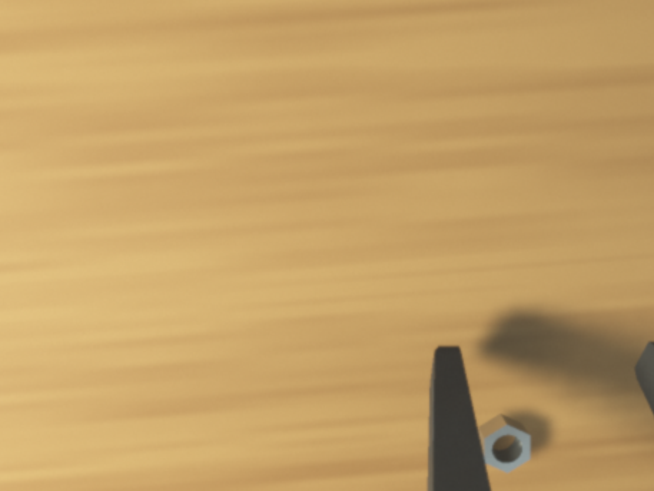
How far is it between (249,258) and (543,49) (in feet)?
0.232

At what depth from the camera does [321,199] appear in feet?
0.352

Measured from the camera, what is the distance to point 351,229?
10.8cm

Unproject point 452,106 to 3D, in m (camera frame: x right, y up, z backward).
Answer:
(0.025, 0.027, -0.103)

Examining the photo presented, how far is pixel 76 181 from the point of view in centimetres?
10.8

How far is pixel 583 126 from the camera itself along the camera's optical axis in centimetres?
10.3

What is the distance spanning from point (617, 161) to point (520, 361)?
4.6cm

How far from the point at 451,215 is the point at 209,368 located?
0.059 meters

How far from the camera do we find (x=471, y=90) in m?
0.103

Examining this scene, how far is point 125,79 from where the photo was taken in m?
0.105

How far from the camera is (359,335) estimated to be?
112 millimetres

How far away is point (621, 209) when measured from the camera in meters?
0.106

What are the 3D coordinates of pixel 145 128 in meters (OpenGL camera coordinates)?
(-0.035, 0.023, -0.106)

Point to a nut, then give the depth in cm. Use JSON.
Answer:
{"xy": [510, 453], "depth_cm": 11.4}

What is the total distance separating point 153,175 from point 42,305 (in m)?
0.036
